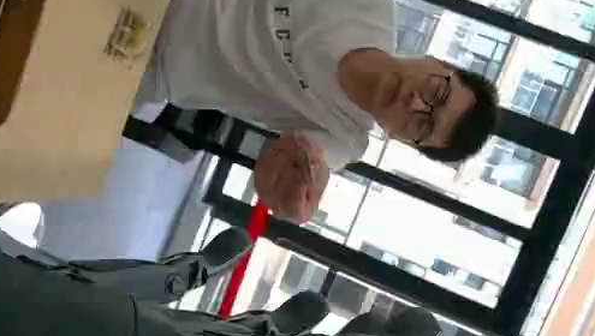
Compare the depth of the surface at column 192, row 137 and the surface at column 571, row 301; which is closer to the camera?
surface at column 192, row 137
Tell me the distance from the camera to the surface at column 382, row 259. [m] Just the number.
3.77
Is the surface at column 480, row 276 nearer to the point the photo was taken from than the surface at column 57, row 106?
no
